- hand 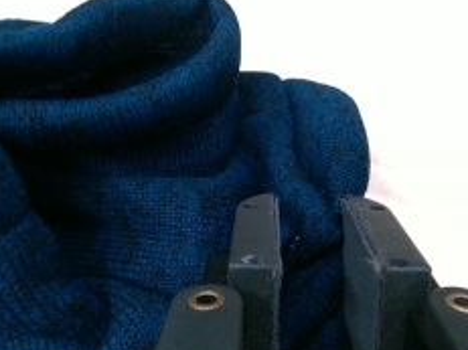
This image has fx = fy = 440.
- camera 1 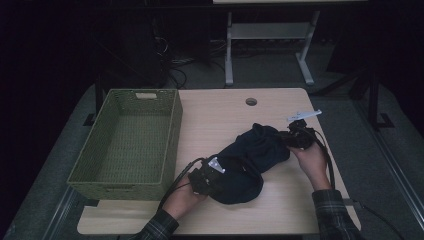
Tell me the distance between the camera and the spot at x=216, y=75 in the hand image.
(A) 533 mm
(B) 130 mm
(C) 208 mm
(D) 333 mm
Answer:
(B)
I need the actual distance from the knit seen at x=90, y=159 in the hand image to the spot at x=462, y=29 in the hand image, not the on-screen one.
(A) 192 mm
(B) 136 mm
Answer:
(A)
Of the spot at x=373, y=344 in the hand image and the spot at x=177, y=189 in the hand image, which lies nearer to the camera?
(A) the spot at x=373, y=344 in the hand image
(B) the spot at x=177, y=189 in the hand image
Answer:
(A)
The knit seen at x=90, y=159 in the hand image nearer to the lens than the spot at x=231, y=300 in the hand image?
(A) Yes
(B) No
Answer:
(B)
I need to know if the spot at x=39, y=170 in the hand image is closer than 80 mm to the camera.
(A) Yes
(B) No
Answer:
(B)
